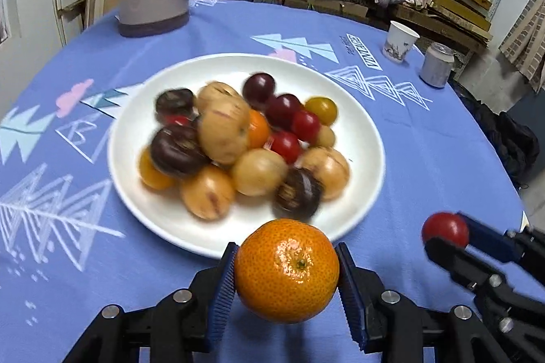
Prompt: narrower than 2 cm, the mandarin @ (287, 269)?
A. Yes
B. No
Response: B.

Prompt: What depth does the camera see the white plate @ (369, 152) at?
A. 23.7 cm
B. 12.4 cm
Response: A.

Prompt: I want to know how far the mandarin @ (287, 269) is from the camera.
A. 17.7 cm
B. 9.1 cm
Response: B.

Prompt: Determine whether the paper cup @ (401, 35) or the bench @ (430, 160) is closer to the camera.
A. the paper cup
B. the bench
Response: B.

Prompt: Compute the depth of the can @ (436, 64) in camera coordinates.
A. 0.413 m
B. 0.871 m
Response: A.

